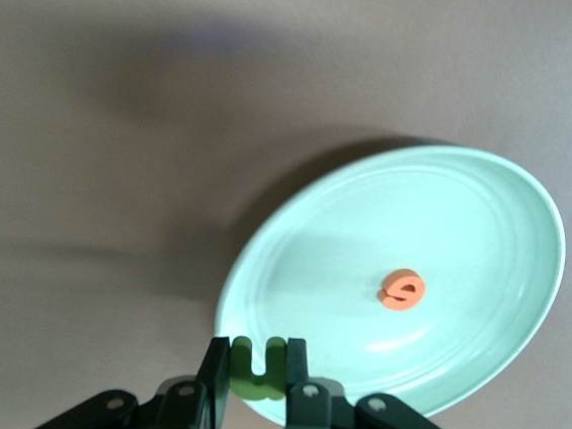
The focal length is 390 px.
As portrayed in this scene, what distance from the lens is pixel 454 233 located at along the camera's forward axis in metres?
0.225

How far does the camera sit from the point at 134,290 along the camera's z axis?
0.690ft

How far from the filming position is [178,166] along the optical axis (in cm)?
18.4

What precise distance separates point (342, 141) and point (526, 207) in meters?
0.108

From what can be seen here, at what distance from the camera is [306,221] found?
0.200 metres

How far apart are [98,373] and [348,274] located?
16.1 cm

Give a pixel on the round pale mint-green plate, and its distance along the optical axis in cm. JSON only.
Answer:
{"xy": [466, 202], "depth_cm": 21.4}

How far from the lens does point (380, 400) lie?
10.8cm

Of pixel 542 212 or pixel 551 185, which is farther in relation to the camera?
pixel 551 185

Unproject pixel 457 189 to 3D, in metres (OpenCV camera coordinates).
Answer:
(0.091, -0.013, 0.208)

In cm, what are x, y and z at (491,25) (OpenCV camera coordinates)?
(9.4, -8.7, 17.9)

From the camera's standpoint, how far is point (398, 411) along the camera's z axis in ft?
0.346

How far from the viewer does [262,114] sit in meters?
0.180

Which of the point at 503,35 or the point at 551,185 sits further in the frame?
the point at 551,185

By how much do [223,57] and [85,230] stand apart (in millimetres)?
106

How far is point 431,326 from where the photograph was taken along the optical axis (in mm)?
255

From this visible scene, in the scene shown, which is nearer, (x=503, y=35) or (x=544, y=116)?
(x=503, y=35)
